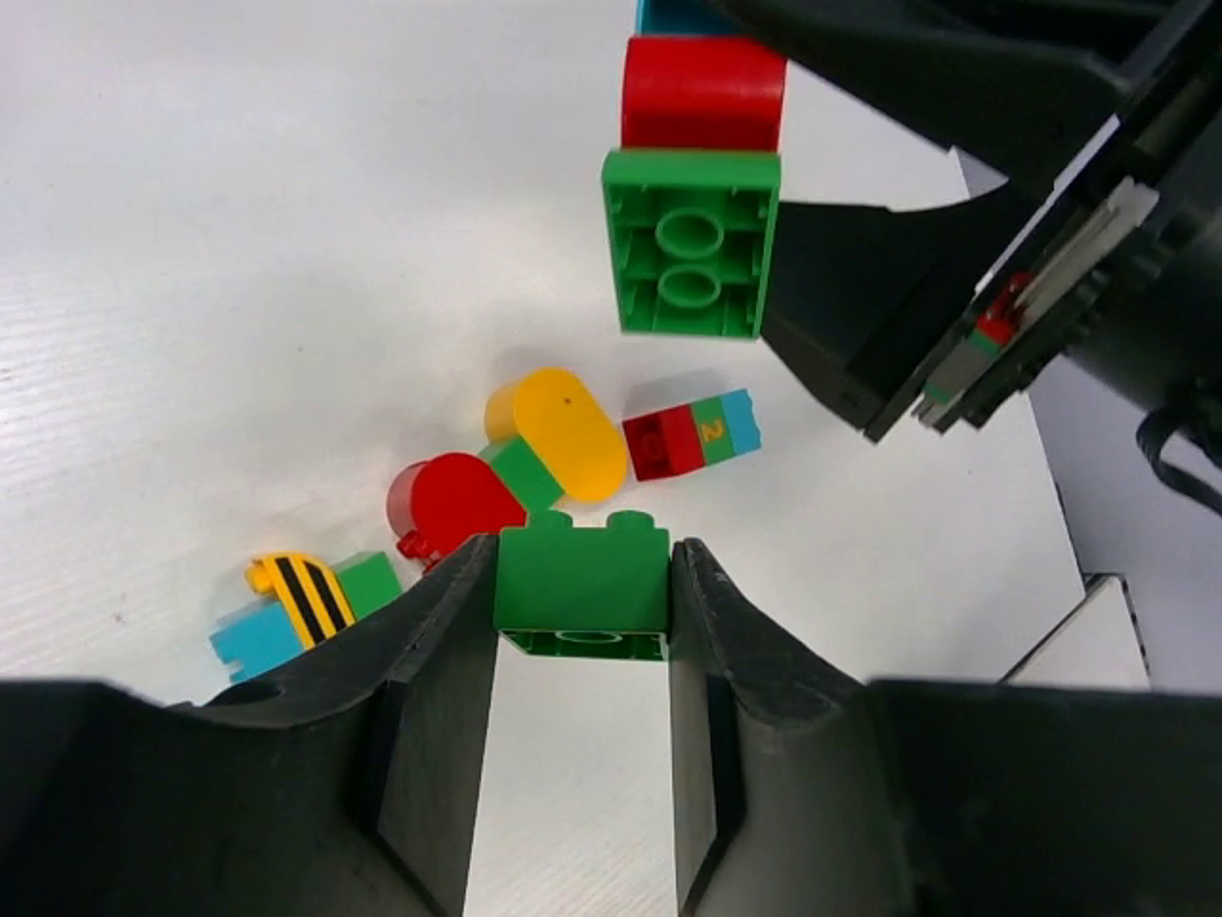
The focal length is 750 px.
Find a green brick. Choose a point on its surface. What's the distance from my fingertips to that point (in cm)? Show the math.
Where the fingertips would meet: at (575, 555), depth: about 14.9 cm
Green brick: at (690, 211), depth: about 13.3 cm
Forward = object depth - fingertip depth = 13.3 - 14.9 = -1.6 cm
Right of the fingertips: about 2.1 cm
Down from the fingertips: about -6.3 cm
Straight-line distance = sqrt(forward^2 + right^2 + down^2) = sqrt((-1.6)^2 + 2.1^2 + (-6.3)^2) = 6.8 cm
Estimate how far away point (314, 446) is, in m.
0.289
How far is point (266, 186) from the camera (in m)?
0.289
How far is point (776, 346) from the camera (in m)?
0.201
